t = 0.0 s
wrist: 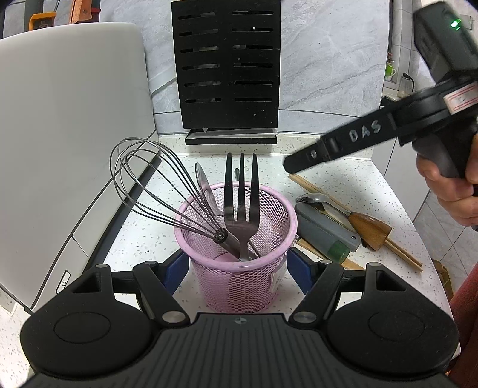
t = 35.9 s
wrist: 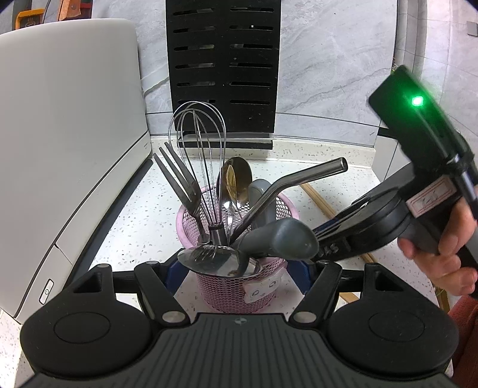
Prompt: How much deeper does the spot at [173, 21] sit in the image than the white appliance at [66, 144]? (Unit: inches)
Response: 2.0 inches

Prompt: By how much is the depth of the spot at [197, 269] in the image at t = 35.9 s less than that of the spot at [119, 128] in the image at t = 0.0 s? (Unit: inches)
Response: 6.4 inches

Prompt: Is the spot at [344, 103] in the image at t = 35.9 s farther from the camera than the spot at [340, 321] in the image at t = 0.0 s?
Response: yes

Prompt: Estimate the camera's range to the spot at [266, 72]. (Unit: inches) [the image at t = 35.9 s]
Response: 10.6 inches

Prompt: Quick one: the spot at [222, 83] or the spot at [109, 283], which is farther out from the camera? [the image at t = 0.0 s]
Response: the spot at [222, 83]

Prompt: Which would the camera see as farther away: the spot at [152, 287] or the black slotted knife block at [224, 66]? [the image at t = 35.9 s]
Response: the black slotted knife block at [224, 66]

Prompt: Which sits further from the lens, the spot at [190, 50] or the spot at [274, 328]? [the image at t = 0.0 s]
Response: the spot at [190, 50]

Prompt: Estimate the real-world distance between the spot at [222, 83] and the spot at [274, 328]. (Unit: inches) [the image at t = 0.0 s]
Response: 13.1 inches

